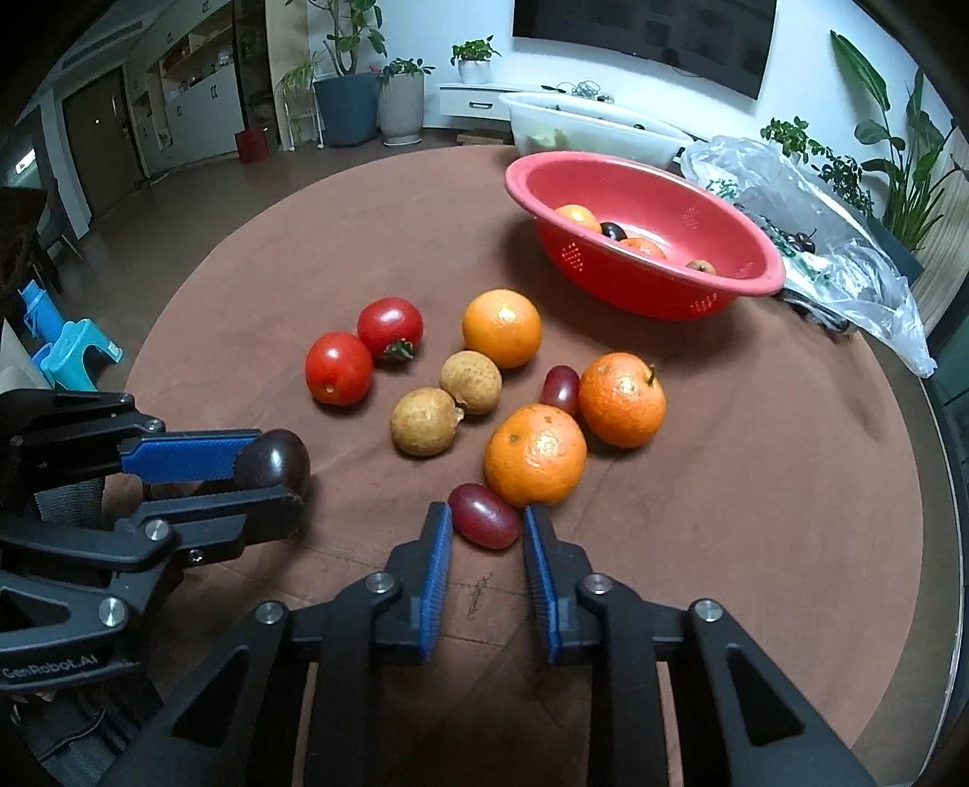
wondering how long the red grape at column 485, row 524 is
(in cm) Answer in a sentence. Tip to tip, the red grape at column 485, row 524 measures about 2.8 cm.
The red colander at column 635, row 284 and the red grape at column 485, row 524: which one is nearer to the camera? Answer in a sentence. Between the red colander at column 635, row 284 and the red grape at column 485, row 524, the one that comes first in depth is the red grape.
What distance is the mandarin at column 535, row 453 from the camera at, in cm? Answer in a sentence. Along the camera's viewing axis, the mandarin at column 535, row 453 is 12.0 cm out.
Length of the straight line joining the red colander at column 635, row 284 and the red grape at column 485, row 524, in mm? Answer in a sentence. From the red colander at column 635, row 284 to the red grape at column 485, row 524 it is 140 mm.
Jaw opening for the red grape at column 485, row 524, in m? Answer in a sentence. The span of the red grape at column 485, row 524 from edge to edge is 0.019 m.
